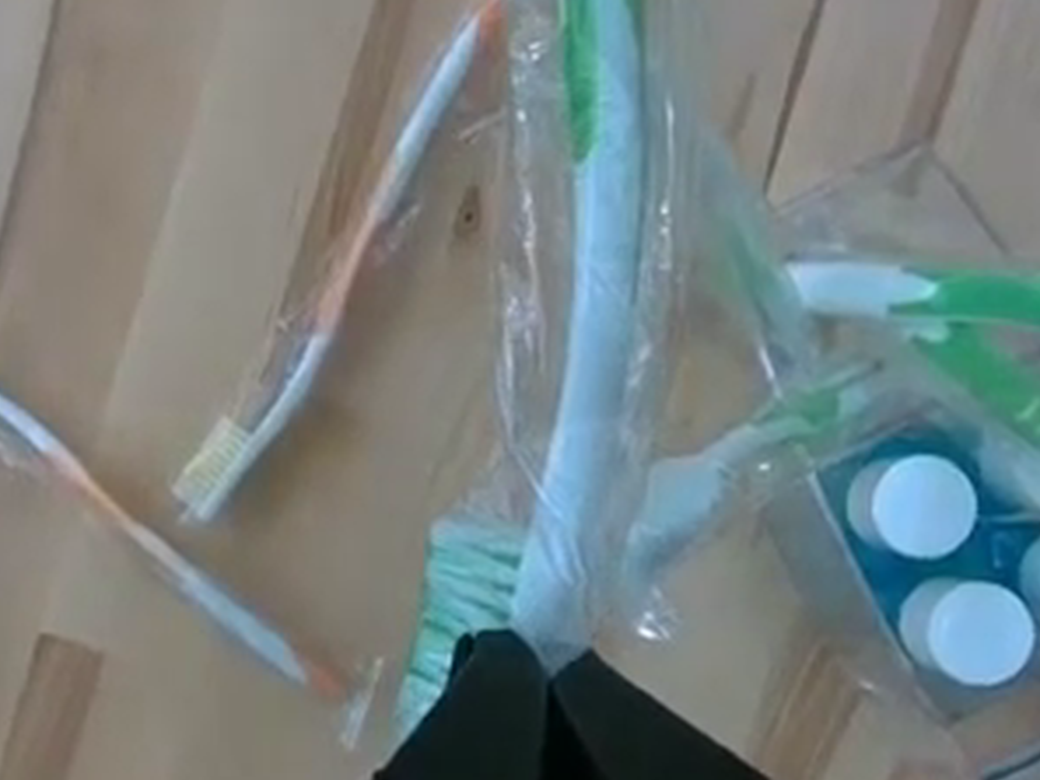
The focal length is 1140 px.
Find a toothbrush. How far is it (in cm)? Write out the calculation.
Pixel: (232, 449)
Opposite edges: (189, 522), (500, 24)
Size in pixels = √((500 - 189)² + (522 - 24)²) = 587 px
True size ≈ 17.9 cm
Depth = focal length × true size / size in pixels = 1140 × 17.9 / 587 = 34.8 cm
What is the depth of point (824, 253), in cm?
34.0
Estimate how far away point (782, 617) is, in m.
0.34
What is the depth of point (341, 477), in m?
0.35
